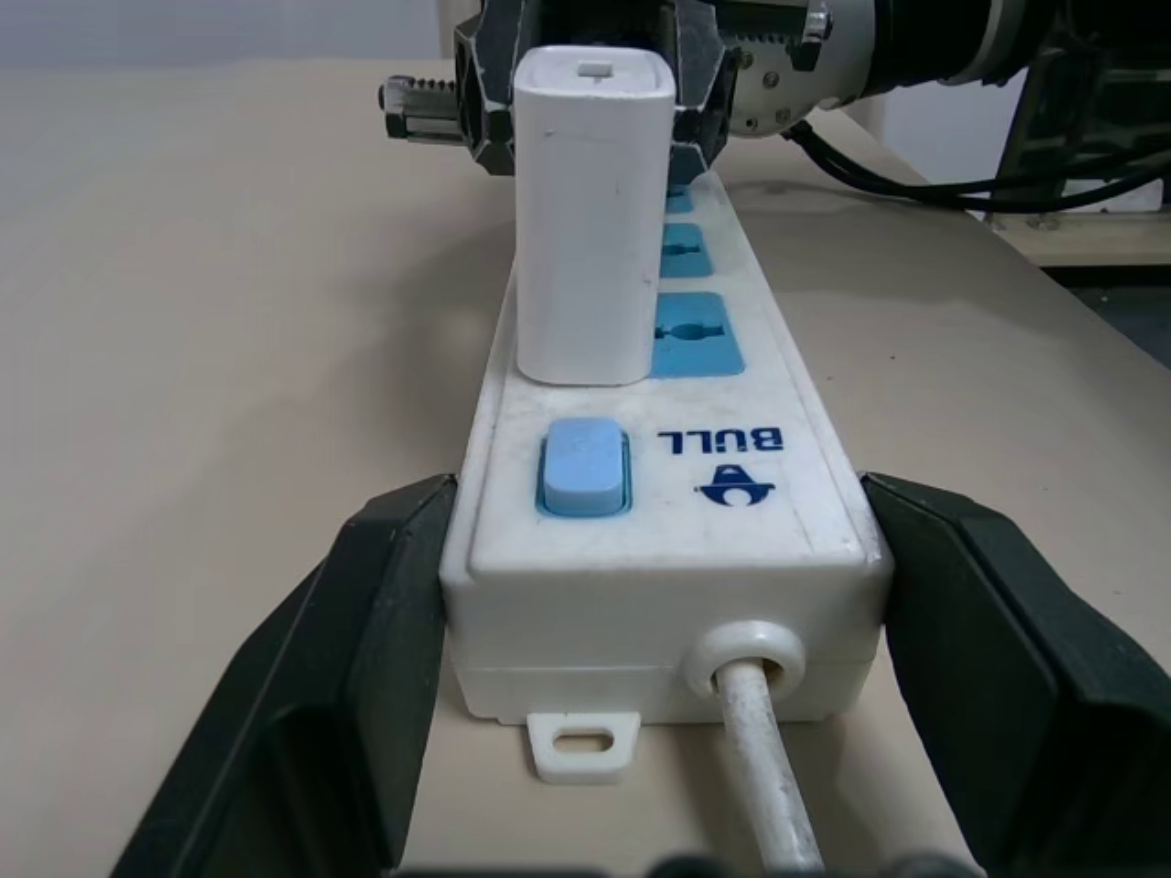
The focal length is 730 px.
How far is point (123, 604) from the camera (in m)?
0.123
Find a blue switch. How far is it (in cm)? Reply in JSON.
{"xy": [588, 458], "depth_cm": 9.8}
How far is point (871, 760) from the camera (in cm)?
10.2
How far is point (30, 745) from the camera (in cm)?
10.2
